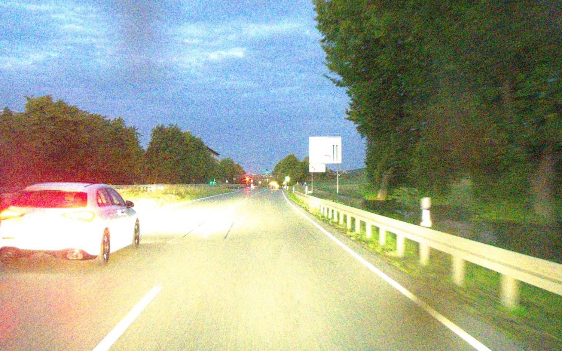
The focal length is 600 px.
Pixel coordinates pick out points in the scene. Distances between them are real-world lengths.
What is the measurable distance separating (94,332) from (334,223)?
1749 cm

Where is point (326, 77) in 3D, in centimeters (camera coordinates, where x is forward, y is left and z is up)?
(2927, -217, 453)

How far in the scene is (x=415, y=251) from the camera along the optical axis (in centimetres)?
1458

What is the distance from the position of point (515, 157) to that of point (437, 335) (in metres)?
7.86

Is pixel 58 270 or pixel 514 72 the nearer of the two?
pixel 58 270

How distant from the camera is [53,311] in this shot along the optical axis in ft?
22.4

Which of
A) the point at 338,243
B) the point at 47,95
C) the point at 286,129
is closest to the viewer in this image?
the point at 338,243

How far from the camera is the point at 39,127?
5701 cm

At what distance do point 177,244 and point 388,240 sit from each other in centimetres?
577

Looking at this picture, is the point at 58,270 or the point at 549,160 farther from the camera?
the point at 549,160

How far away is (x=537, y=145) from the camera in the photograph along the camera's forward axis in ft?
45.0

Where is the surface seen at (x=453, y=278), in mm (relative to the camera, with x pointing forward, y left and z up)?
(10048, -2848, -1620)

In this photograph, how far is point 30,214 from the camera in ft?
29.2

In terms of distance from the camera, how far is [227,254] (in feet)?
41.1

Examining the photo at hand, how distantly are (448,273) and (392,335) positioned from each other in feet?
16.6

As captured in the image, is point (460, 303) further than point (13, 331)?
Yes

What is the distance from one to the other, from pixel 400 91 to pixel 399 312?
2000 cm

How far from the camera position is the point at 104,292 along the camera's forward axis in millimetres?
8074

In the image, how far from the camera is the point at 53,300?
746 centimetres

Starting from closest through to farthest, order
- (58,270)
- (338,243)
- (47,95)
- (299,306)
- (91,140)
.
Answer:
(299,306)
(58,270)
(338,243)
(47,95)
(91,140)

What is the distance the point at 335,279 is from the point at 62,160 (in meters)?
57.0

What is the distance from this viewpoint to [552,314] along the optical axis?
7.69 m

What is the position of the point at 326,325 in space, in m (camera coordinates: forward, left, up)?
(6.51, -0.49, -1.54)
